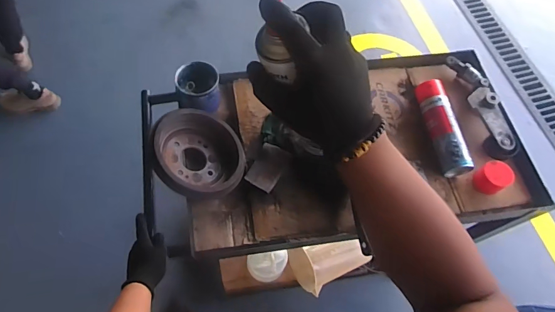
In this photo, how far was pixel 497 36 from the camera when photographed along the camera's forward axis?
7.169 ft

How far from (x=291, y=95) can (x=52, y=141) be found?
6.229ft

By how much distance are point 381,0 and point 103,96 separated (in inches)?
69.37

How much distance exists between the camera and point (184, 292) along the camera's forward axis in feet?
4.69

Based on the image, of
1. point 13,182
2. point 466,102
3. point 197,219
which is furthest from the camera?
point 13,182

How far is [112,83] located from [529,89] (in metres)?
2.23

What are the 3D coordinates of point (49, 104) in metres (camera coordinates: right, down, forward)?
(-1.148, -0.256, 1.814)

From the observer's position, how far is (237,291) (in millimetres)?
1456

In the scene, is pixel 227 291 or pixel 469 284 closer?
pixel 469 284

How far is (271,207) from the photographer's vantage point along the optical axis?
2.714 ft

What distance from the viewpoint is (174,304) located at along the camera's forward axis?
142.3 centimetres

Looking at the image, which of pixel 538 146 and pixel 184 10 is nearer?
pixel 538 146

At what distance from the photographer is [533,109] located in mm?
1992

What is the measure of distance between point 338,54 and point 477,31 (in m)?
2.26

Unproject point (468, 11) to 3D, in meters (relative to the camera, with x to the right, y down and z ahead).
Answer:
(1.122, -0.855, 2.285)

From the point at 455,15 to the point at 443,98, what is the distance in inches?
65.12

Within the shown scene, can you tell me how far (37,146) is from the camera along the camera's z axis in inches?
71.66

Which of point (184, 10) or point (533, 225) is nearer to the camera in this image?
point (533, 225)

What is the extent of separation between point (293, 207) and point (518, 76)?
1.86m

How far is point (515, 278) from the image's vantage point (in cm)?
172.2

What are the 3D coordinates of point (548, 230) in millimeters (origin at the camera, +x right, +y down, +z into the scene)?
(1172, 326, 1694)

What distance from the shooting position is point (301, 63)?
34.1 centimetres

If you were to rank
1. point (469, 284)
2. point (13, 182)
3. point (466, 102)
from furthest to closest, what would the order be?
point (13, 182)
point (466, 102)
point (469, 284)
